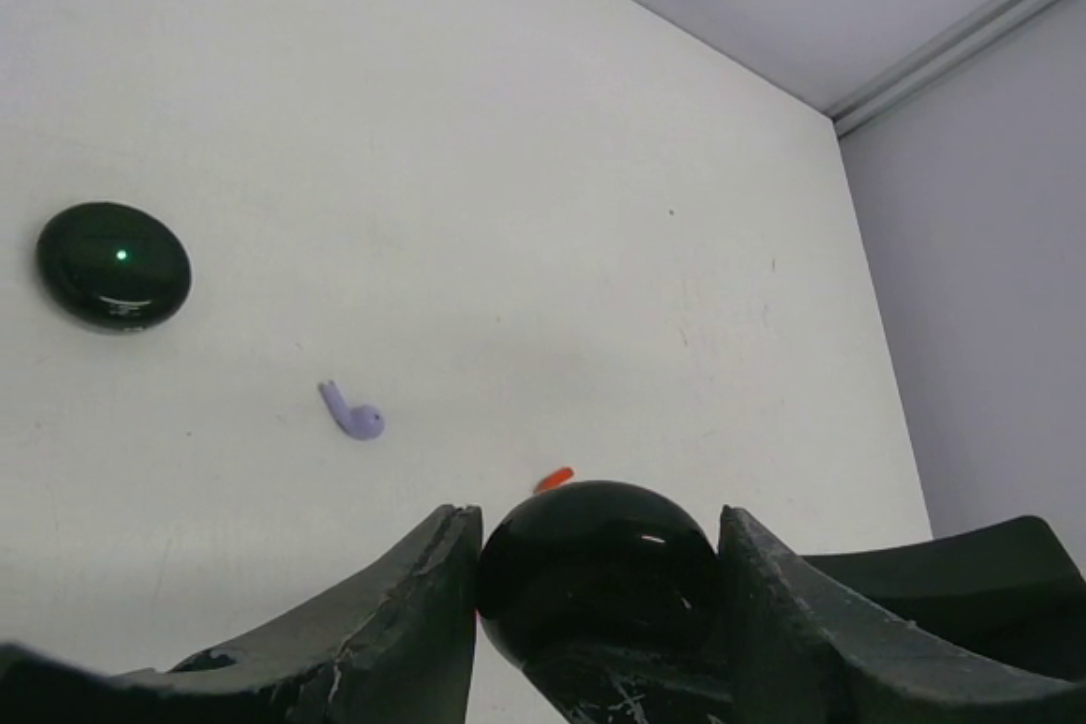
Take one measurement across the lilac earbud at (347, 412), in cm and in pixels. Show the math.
Real size ≈ 2.9 cm
Opposite edges: (323, 397), (380, 433)
Apparent size = √((380 - 323)² + (433 - 397)²) = 67 px
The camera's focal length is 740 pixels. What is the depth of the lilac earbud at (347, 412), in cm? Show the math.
Distance = focal length × real size / apparent size = 740 × 2.9 / 67 = 32.0 cm
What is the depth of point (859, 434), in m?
0.617
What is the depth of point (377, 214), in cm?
36.7
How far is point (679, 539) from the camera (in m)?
0.139
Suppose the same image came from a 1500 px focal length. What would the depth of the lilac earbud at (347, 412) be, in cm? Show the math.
Distance = focal length × real size / apparent size = 1500 × 2.9 / 67 = 64.9 cm
